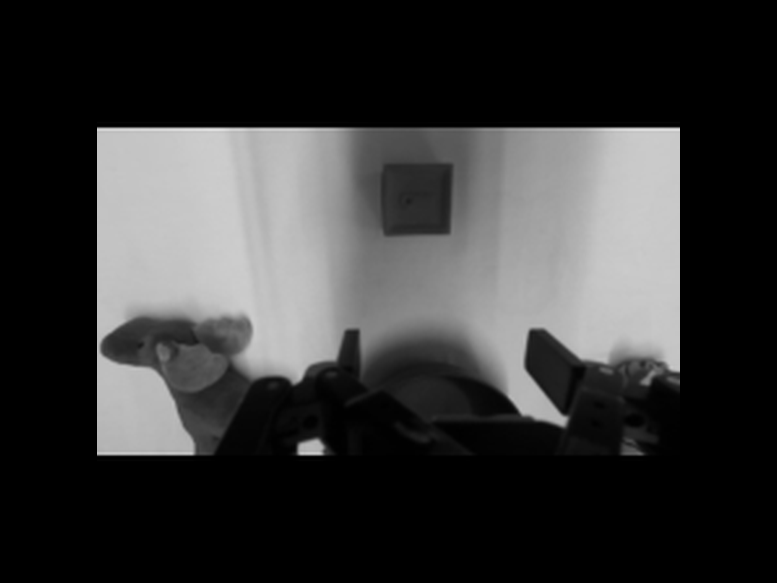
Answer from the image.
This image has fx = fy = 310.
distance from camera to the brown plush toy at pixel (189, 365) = 11.2 inches
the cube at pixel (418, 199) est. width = 2.2 inches
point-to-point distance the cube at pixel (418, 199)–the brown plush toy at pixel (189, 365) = 9.9 inches
